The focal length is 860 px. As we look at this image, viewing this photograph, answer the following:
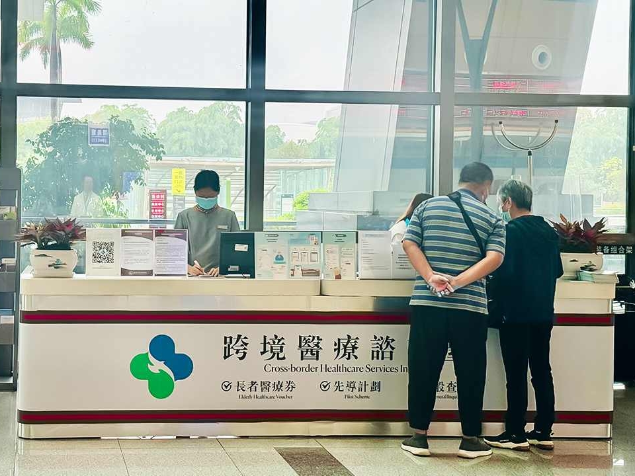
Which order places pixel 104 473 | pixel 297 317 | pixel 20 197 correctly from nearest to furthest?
pixel 104 473, pixel 297 317, pixel 20 197

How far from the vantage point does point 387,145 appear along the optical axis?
306 inches

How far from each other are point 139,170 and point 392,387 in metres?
3.25

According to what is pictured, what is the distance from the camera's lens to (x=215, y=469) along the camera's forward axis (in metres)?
4.64

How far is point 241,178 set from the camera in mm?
7586

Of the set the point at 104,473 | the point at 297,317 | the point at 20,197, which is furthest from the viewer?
the point at 20,197

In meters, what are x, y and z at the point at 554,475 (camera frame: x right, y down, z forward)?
(1.29, 1.29, 4.67)

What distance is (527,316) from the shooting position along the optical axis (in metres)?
5.12

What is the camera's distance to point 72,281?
5153 millimetres

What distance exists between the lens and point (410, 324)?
5214 mm

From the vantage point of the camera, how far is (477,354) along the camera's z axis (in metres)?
4.94

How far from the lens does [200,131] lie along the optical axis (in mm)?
7512

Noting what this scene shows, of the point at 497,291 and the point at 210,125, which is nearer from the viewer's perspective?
the point at 497,291

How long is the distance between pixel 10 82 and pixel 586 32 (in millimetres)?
5138

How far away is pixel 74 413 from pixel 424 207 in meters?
2.44

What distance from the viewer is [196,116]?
24.6 feet

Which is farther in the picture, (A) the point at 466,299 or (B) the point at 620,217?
(B) the point at 620,217

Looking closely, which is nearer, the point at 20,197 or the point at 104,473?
the point at 104,473

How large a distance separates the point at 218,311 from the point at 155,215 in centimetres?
246

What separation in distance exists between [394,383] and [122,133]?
347 cm

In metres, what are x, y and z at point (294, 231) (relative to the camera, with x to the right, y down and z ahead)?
(-0.14, -0.04, 5.41)

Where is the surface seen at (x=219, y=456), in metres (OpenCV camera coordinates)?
(-0.56, 1.24, 4.90)

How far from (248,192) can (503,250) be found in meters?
3.12
